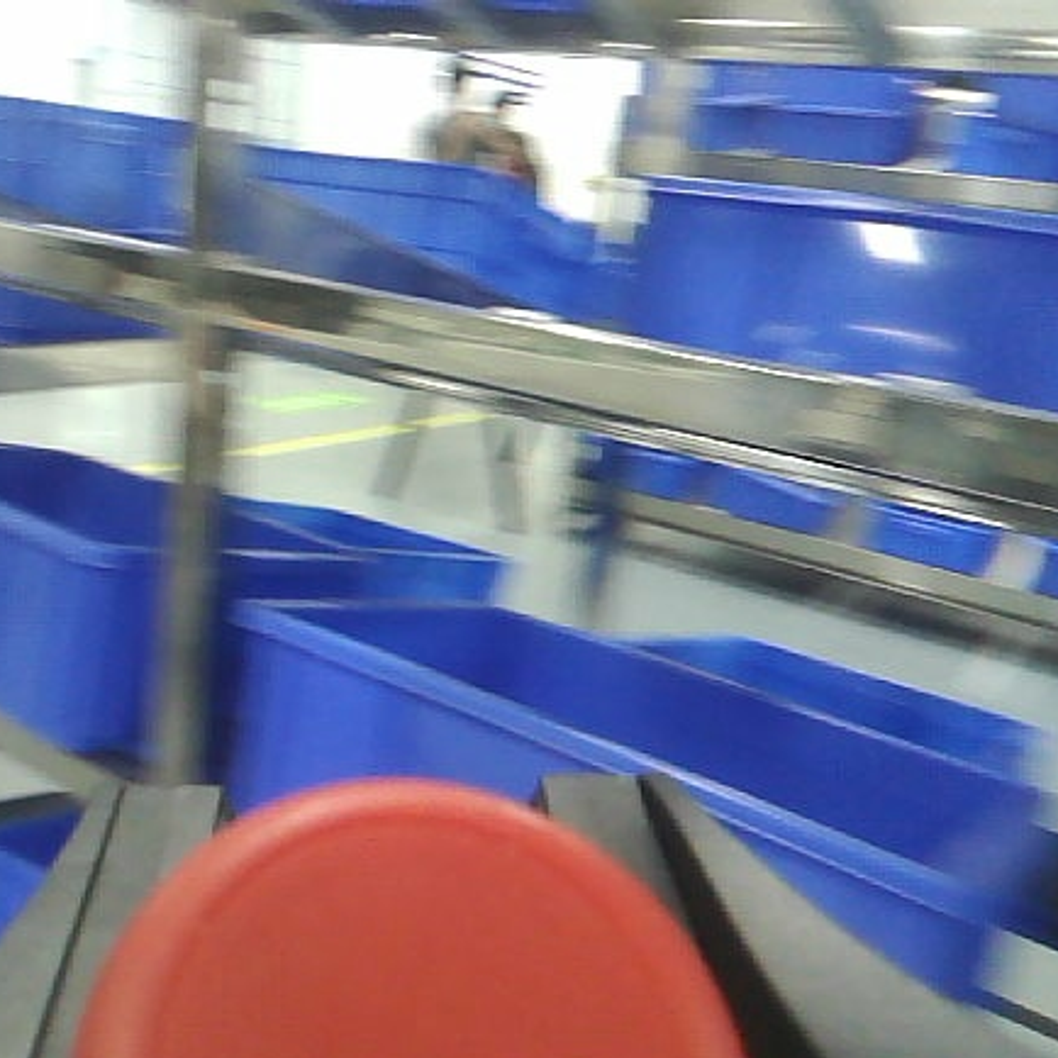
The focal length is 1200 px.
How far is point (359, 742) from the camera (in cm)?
79.5
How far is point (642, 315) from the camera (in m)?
1.042
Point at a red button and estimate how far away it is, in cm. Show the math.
Position in the image: (408, 998)
Edges: (101, 973), (708, 973)
Apparent size = 708 - 101 = 607 px
Physical size ≈ 3.7 cm
Depth = focal length * physical size / apparent size = 1200 * 3.7 / 607 = 7.3 cm
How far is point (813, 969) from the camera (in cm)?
8.2
